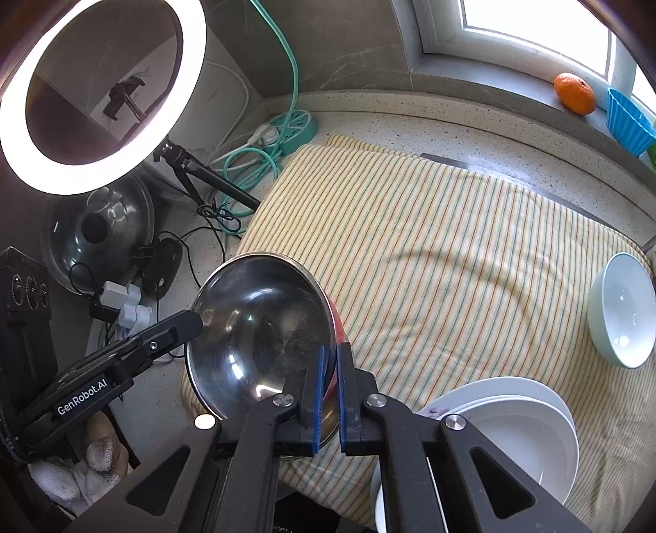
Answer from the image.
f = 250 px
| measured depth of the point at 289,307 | 16.5 cm. |
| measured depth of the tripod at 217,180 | 31.6 cm. |
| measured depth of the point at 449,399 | 17.3 cm. |
